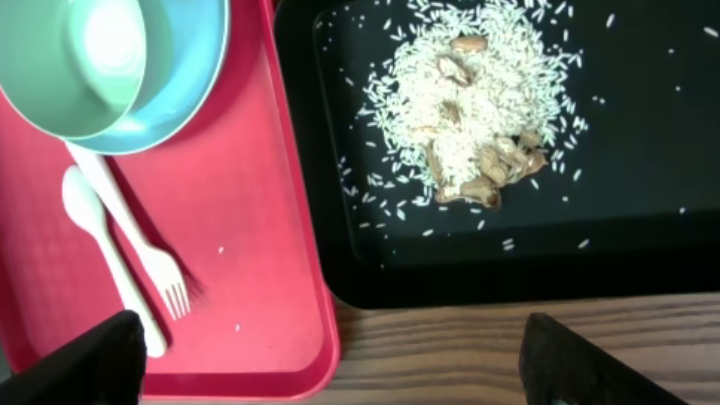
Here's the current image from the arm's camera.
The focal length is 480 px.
distance from fingertips to the red tray at (211,188): 25.2 centimeters.
the black tray at (698,149) forward separation from fingertips along the gripper's pointing direction: 15.9 centimeters.
jaw tips to the spoon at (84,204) forward along the gripper's axis: 24.0 centimeters.
hand lateral shift for the black tray at (698,149): 19.1 centimeters right.
